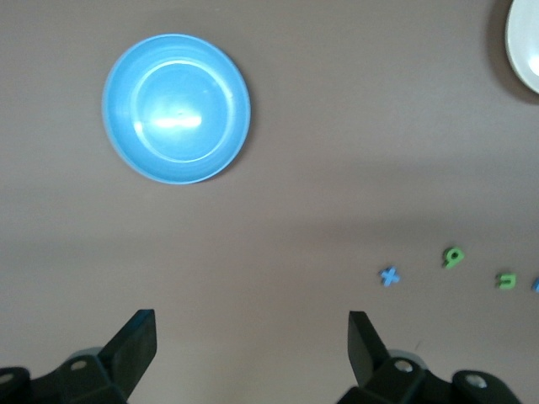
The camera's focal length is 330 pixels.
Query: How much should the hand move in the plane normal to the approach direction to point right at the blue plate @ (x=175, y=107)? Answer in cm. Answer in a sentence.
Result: The sideways and vertical offset from the gripper's axis to the blue plate @ (x=175, y=107) is 12.8 cm left and 17.5 cm up.
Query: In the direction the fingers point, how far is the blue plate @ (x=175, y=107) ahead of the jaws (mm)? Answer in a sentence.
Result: The fingertips would draw level with the blue plate @ (x=175, y=107) after a forward move of 315 mm.
